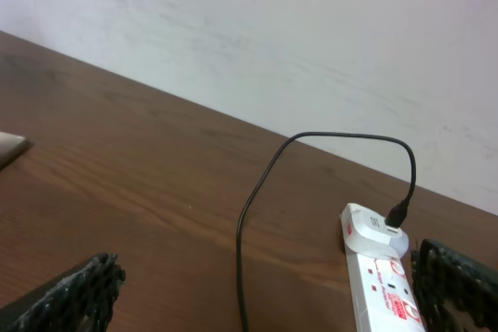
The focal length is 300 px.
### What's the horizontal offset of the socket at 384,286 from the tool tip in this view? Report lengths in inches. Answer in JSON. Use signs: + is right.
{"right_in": 5.2}

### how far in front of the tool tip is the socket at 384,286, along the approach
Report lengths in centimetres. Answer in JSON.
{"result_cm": 15.8}

